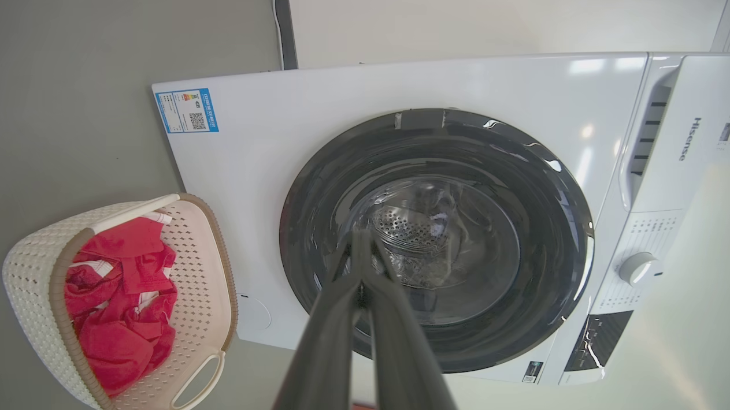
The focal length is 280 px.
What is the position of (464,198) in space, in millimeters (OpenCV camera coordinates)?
(160, -10, 453)

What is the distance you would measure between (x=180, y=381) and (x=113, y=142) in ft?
1.196

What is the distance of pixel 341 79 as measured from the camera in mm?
397

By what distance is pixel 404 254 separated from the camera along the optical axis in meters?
0.518

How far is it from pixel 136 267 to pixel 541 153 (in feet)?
1.932

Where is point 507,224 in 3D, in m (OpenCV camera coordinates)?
(0.221, 0.031, 0.436)

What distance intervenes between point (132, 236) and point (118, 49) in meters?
0.276

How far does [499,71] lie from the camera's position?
0.367 m

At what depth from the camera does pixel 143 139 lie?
1.483ft

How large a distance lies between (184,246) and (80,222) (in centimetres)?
17.3

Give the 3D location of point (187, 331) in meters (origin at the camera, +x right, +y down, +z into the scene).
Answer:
(-0.302, 0.217, 0.469)

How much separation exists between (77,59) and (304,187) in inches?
13.15

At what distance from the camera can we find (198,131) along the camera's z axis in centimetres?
45.7

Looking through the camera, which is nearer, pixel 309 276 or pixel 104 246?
pixel 104 246

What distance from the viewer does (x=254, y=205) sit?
0.492 metres

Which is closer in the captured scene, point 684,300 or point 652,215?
point 652,215

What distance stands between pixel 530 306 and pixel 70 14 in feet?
2.489

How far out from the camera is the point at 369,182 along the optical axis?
454 millimetres

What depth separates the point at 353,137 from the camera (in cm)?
40.4

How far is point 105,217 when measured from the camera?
0.956 ft
